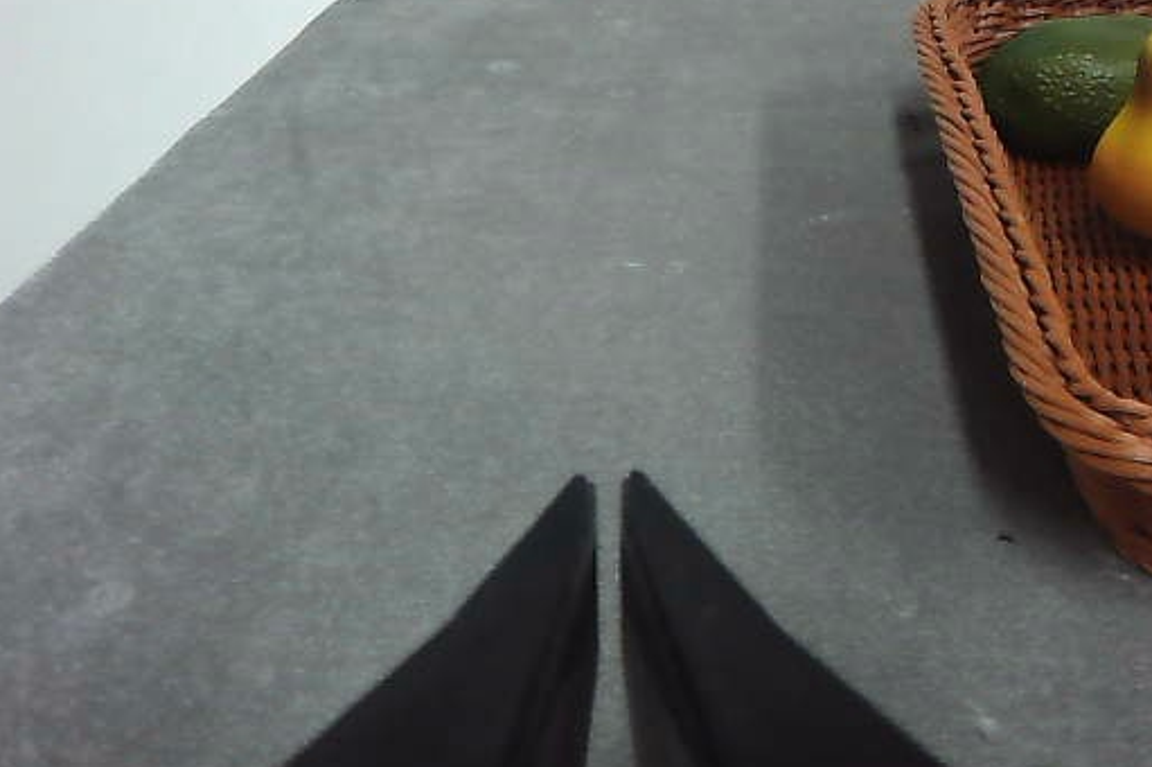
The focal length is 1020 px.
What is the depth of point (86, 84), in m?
0.806
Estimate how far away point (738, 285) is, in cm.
36.7
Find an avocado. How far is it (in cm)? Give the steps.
Location: (1069, 75)
Opposite edges: (1067, 19), (1067, 161)
Span in the image = 161 − 19 = 142 px
Actual span ≈ 5.5 cm
Depth = focal length × actual span / span in the image = 1020 × 5.5 / 142 = 39.5 cm
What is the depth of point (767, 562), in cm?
26.3
